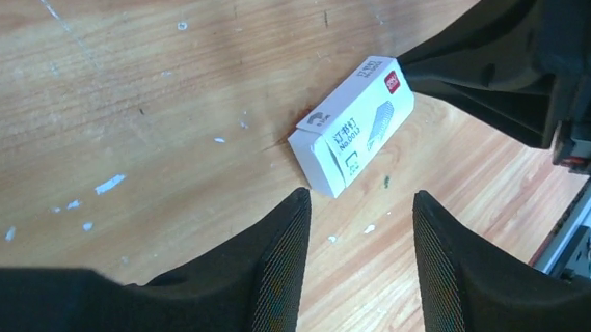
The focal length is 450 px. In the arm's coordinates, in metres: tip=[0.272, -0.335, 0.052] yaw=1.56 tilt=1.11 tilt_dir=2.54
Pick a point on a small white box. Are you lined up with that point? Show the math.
Small white box: at (343, 132)
Where the gripper would land if lowered straight down: (277, 183)
Error right in the picture ≈ 0.018 m
Error up in the picture ≈ 0.021 m
Picture right, in the arm's axes = (cos(yaw), sin(yaw)) = (cos(1.56), sin(1.56)) = (0.011, 1.000)
Picture up, in the arm's axes = (-sin(yaw), cos(yaw)) = (-1.000, 0.011)
Move = error right × picture right + error up × picture up = 0.018 × (0.011, 1.000) + 0.021 × (-1.000, 0.011) = (-0.021, 0.018) m
Target = tip + move = (0.272, -0.335) + (-0.021, 0.018) = (0.251, -0.317) m
Length of the move = √((-0.021)² + 0.018²) = 0.028 m
Lined up (within 0.02 m)? 0.028 ≥ 0.02, so no
